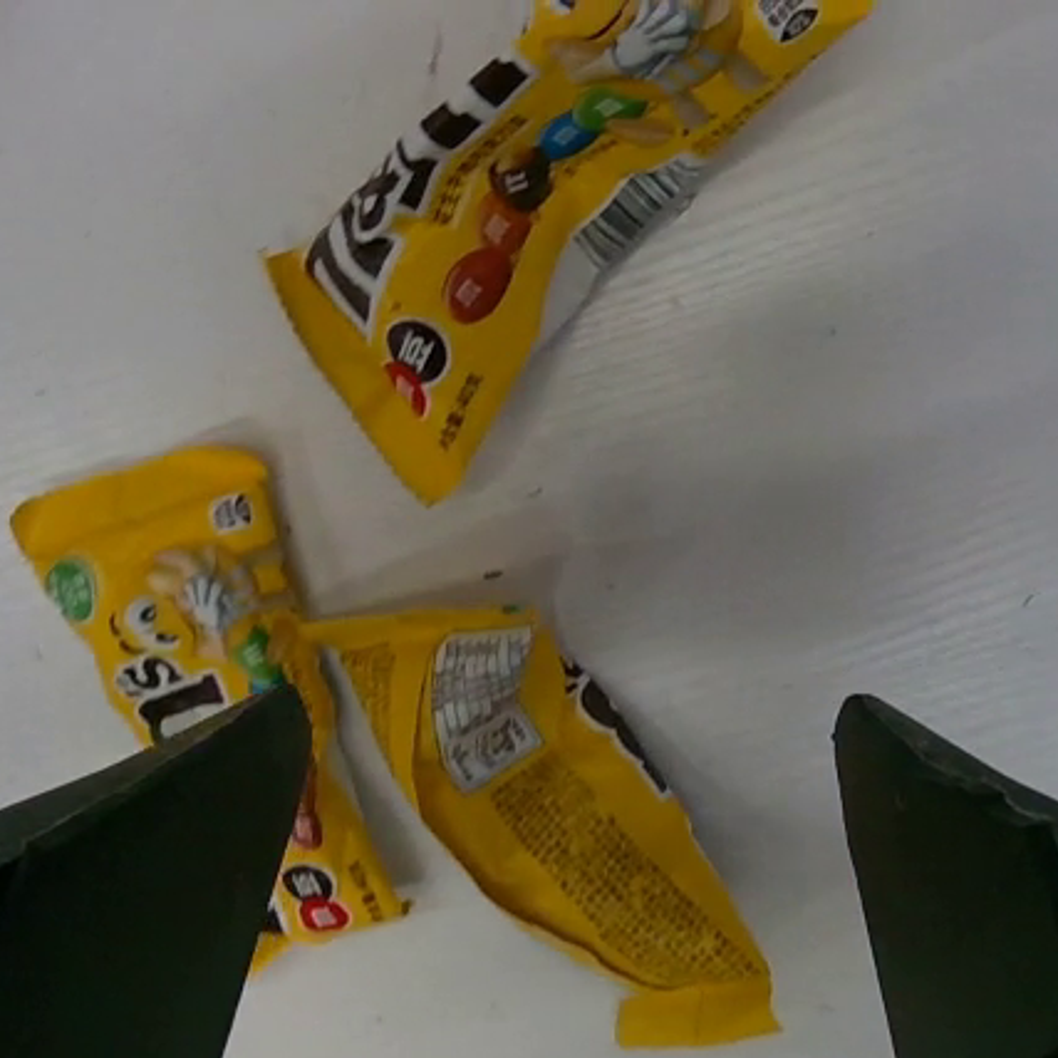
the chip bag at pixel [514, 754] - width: 5 cm
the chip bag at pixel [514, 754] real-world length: 12 cm
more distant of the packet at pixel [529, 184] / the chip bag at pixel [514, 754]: The chip bag
